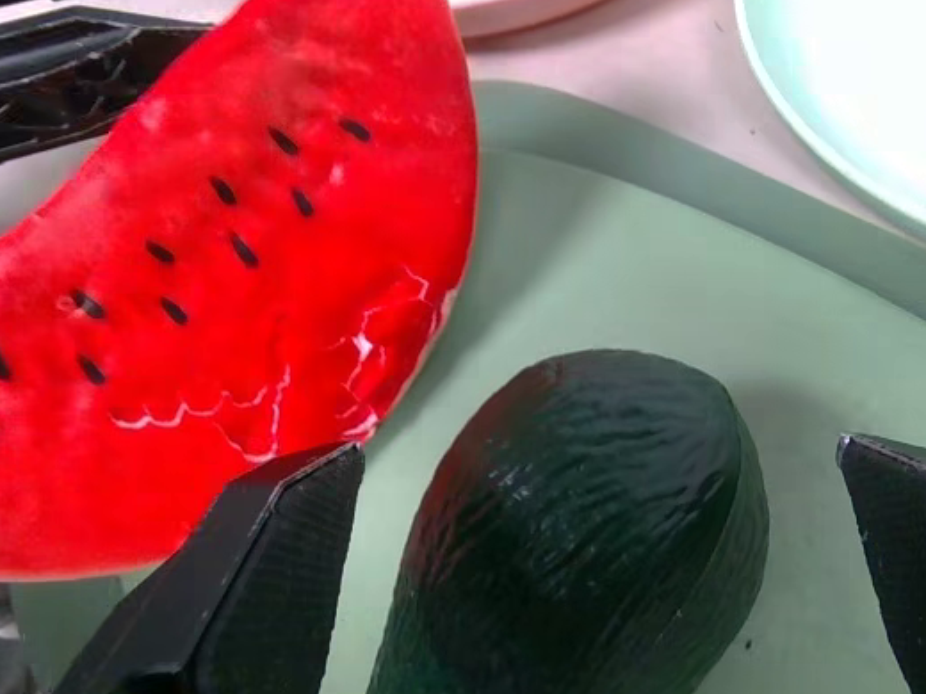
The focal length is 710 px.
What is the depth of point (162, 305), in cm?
12.9
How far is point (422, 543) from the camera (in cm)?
10.9
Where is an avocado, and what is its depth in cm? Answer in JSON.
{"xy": [572, 570], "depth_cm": 9.2}
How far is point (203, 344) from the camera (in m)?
0.13
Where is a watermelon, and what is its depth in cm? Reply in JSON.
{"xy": [218, 337], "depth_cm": 13.5}
